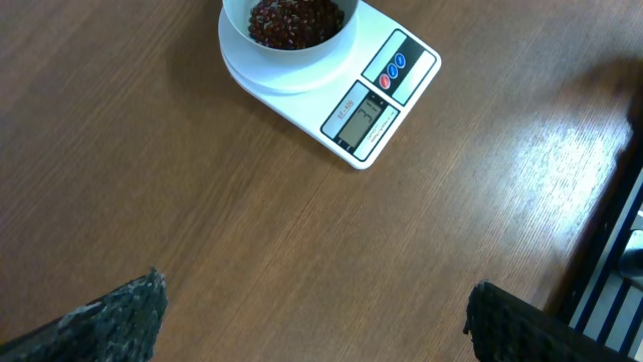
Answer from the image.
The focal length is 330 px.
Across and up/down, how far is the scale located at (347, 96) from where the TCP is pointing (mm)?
25mm right / 4mm up
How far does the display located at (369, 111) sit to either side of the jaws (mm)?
48mm right
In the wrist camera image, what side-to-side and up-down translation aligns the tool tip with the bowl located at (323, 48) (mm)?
1mm right / 51mm up
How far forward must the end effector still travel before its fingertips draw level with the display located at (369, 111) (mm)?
Approx. 258mm
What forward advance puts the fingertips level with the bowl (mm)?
Approx. 237mm
